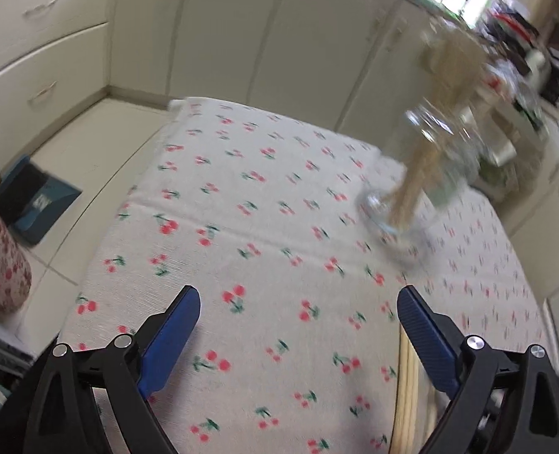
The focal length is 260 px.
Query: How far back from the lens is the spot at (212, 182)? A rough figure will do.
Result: 200mm
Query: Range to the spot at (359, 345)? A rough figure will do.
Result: 148mm
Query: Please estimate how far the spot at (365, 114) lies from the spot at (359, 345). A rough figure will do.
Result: 930mm
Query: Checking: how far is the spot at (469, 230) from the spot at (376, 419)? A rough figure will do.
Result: 281mm
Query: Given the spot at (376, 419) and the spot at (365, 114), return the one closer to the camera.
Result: the spot at (376, 419)
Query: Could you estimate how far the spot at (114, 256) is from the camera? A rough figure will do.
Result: 135mm
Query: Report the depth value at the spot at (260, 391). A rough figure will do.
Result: 116mm
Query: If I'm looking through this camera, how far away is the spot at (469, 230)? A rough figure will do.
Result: 278mm
